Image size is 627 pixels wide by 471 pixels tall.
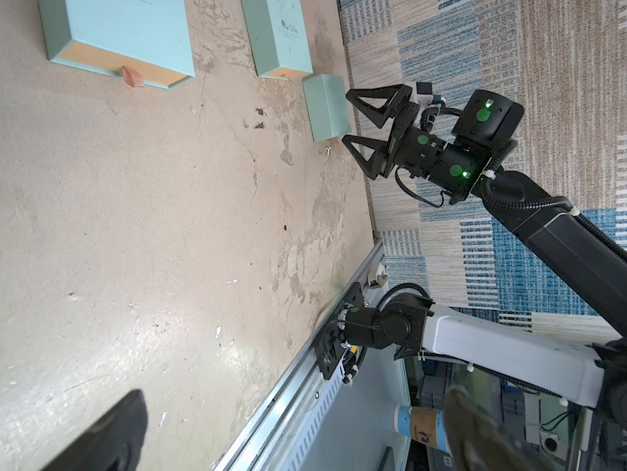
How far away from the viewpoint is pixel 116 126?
0.213 m

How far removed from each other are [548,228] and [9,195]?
519 millimetres

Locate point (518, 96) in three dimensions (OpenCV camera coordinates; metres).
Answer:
(0.372, -0.238, 0.569)

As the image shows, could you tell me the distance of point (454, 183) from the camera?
44.5cm

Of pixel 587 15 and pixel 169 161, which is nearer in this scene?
pixel 169 161

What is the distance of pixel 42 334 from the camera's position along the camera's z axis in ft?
0.571

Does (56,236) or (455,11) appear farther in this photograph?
(455,11)

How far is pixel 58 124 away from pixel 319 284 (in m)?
0.365

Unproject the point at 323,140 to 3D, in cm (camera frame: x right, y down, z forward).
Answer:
(1.5, -14.9, 50.3)

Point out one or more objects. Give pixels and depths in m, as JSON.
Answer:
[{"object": "earring", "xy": [327, 149], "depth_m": 0.519}]

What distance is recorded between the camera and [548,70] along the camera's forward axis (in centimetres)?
54.1

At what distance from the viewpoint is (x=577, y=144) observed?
55.6 cm

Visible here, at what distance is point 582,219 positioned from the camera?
0.390 m

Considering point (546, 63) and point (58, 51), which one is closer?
point (58, 51)

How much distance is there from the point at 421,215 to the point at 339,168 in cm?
25.7

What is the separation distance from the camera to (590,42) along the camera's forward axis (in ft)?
1.671

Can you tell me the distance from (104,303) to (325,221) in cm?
34.5

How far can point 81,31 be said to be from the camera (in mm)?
164
